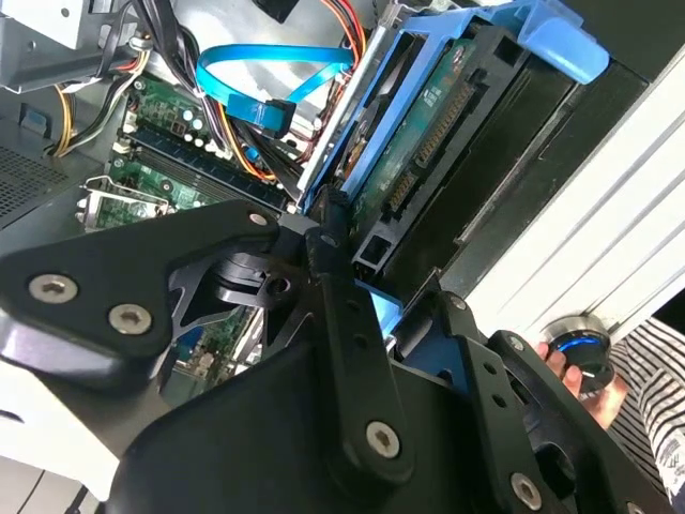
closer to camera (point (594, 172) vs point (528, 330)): point (594, 172)
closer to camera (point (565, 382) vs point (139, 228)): point (139, 228)
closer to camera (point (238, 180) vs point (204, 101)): point (204, 101)
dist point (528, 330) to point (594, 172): 17.8 cm
